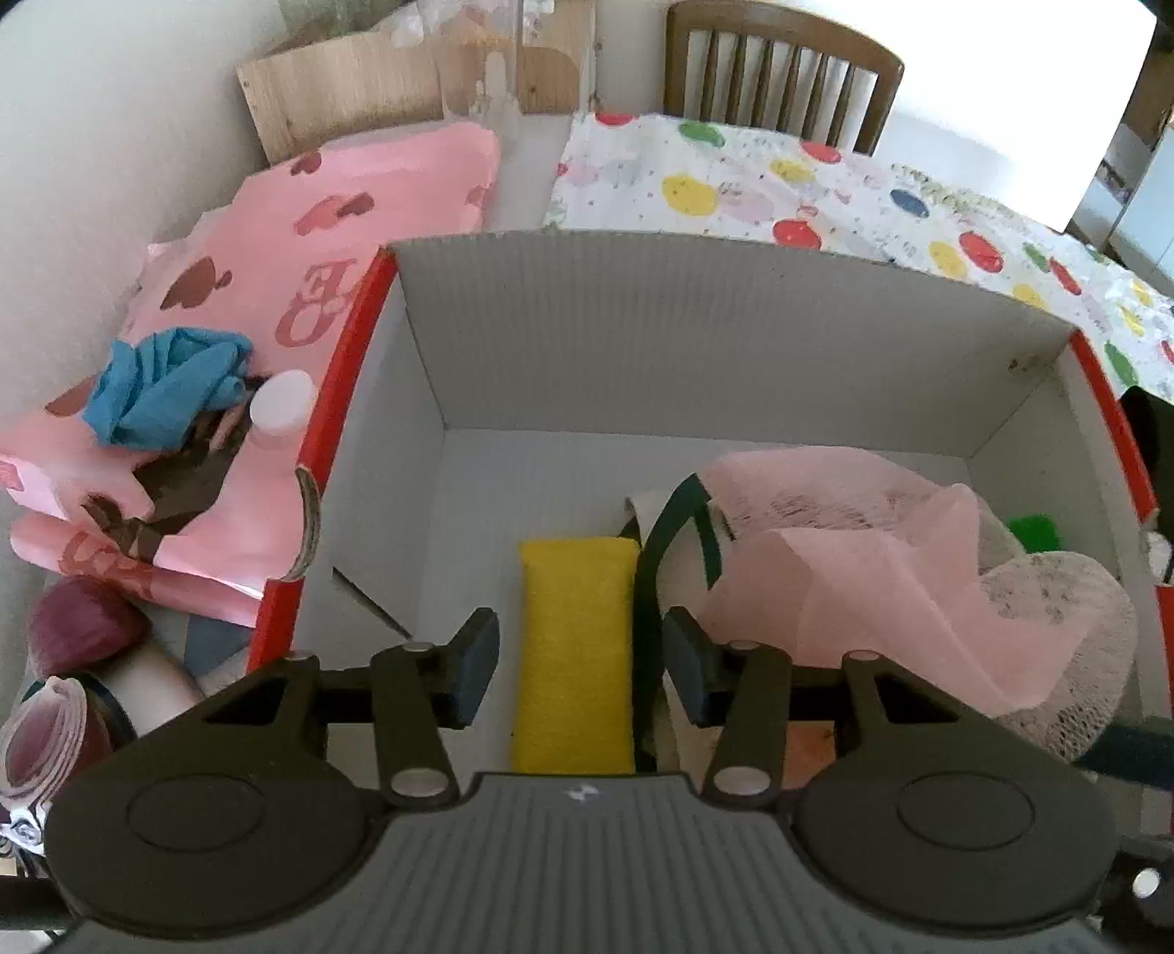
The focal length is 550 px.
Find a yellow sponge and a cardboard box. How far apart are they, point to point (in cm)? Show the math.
Yellow sponge: at (572, 726), depth ≈ 16.9 cm
Cardboard box: at (540, 376), depth ≈ 21.5 cm
Difference across the image ≈ 12.3 cm
Depth difference = 21.5 - 16.9 = 4.6 cm
Total distance = sqrt(difference across the image^2 + depth difference^2) = sqrt(12.3^2 + 4.6^2) = 13.1 cm
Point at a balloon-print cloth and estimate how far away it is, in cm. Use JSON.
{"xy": [629, 173], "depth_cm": 35.2}
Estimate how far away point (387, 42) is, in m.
0.341
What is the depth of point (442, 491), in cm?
23.5
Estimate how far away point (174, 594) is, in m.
0.191
